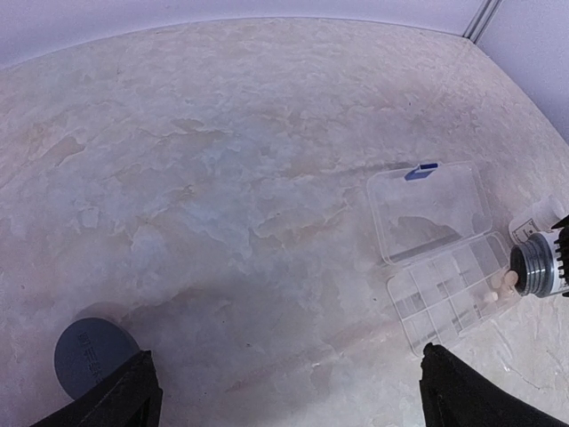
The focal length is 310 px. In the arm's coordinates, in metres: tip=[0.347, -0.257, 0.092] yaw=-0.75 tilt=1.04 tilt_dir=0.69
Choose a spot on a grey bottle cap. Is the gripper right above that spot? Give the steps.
Grey bottle cap: at (93, 357)
Spot straight below the gripper: (258, 380)
Offset right in the image ≈ -0.093 m
Offset up in the image ≈ 0.001 m
Image right, in the arm's axes = (cos(yaw), sin(yaw)) = (cos(-0.75), sin(-0.75)) = (0.732, -0.682)
Image up, in the arm's axes = (-sin(yaw), cos(yaw)) = (0.682, 0.732)
Move = offset right × image right + offset up × image up = -0.093 × (0.732, -0.682) + 0.001 × (0.682, 0.732) = (-0.067, 0.064) m
Target = tip + move = (0.347, -0.257) + (-0.067, 0.064) = (0.280, -0.193) m
Distance to move = √((-0.067)² + 0.064²) = 0.093 m
Lined up (within 0.02 m)? 0.093 ≥ 0.02, so no
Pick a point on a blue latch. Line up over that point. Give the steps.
Blue latch: at (420, 172)
Spot straight below the gripper: (258, 380)
Offset right in the image ≈ 0.123 m
Offset up in the image ≈ 0.146 m
Image right, in the arm's axes = (cos(yaw), sin(yaw)) = (cos(-0.75), sin(-0.75)) = (0.732, -0.682)
Image up, in the arm's axes = (-sin(yaw), cos(yaw)) = (0.682, 0.732)
Move = offset right × image right + offset up × image up = 0.123 × (0.732, -0.682) + 0.146 × (0.682, 0.732) = (0.190, 0.023) m
Target = tip + move = (0.347, -0.257) + (0.190, 0.023) = (0.537, -0.234) m
Distance to move = √(0.190² + 0.023²) = 0.191 m
Lined up before the move (within 0.02 m)? 0.191 ≥ 0.02, so no
